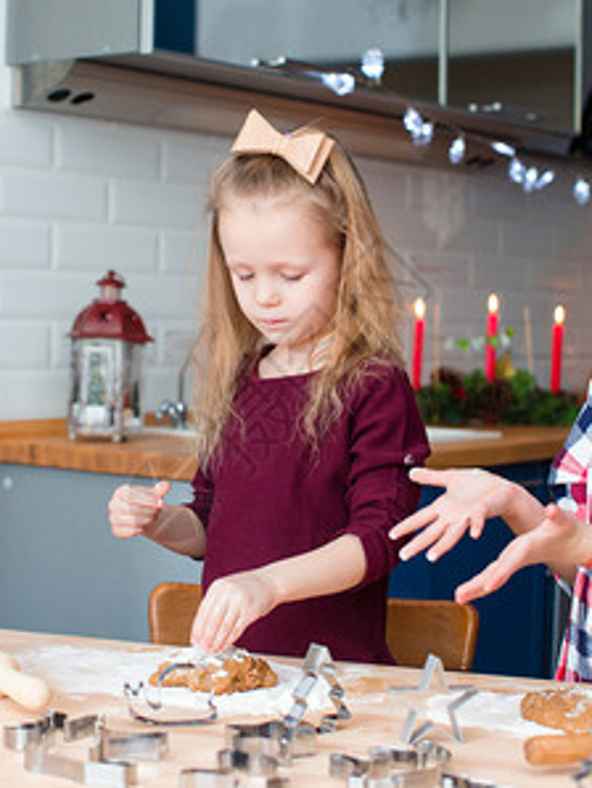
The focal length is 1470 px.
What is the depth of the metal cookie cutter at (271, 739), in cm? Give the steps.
Edge pixels: (225, 741), (315, 741)
Actual size across the line of sight: about 6.7 cm
Size in the image = 315 - 225 = 90 px
Depth = focal length * actual size / size in the image = 1470 * 6.7 / 90 = 109.4 cm
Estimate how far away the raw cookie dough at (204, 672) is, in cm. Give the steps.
Edge pixels: (148, 678), (278, 675)
Actual size across the line of sight: about 11.3 cm
Size in the image = sqrt((278 - 148)^2 + (678 - 675)^2) = 130 px
Depth = focal length * actual size / size in the image = 1470 * 11.3 / 130 = 127.8 cm
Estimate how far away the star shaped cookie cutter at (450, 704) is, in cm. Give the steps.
Edge pixels: (430, 653), (430, 731)
Actual size across the line of sight: about 6.4 cm
Size in the image = 731 - 653 = 78 px
Depth = focal length * actual size / size in the image = 1470 * 6.4 / 78 = 120.6 cm
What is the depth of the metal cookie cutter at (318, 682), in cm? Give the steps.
Edge pixels: (320, 644), (320, 731)
Actual size across the line of sight: about 7.1 cm
Size in the image = 731 - 644 = 87 px
Depth = focal length * actual size / size in the image = 1470 * 7.1 / 87 = 120.0 cm
